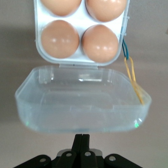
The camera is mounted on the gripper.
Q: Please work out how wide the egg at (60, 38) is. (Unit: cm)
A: It measures about 4.0 cm.
